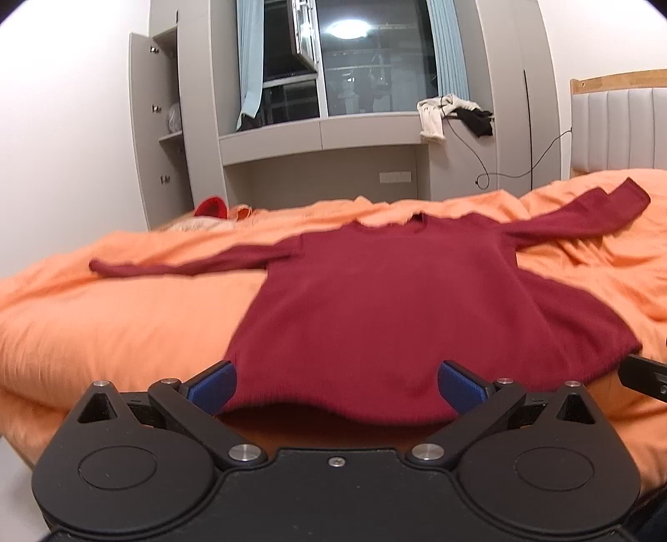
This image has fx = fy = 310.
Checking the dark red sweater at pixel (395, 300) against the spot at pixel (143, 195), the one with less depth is the dark red sweater at pixel (395, 300).
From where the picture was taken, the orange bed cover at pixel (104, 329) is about 11.2 inches away.
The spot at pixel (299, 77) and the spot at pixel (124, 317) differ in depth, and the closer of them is the spot at pixel (124, 317).
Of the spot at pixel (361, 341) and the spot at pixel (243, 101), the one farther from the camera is the spot at pixel (243, 101).
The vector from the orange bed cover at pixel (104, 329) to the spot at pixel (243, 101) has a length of 90.8 inches.
